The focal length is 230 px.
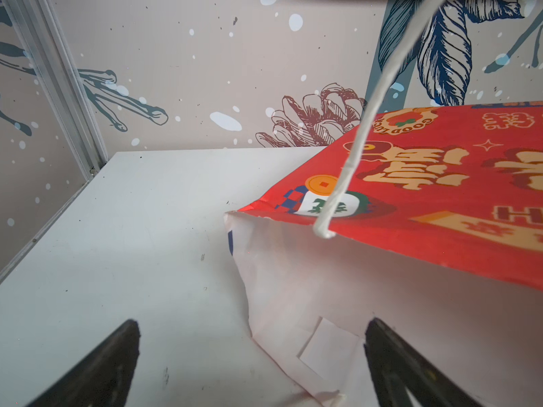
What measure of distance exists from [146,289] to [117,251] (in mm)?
69

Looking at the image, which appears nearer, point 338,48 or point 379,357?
point 379,357

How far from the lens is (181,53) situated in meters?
0.379

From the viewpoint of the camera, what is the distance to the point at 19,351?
0.169 meters

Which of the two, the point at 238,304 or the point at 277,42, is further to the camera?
the point at 277,42

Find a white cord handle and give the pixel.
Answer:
[360,133]

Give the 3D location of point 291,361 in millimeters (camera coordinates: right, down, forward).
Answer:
(15, 115, 182)

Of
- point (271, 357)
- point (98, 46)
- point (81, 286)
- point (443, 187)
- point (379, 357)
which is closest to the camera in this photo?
point (379, 357)

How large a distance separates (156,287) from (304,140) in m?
0.392

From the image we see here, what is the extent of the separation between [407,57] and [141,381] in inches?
23.07

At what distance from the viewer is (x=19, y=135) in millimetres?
297

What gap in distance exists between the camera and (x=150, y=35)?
14.09 inches

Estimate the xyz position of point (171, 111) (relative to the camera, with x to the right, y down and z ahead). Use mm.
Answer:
(-195, -167, 426)

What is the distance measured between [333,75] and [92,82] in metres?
0.441

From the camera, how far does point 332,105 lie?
18.54 inches

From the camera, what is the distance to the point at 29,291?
207 mm

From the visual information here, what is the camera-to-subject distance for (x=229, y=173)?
1.286 ft

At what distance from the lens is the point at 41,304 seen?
0.199 meters
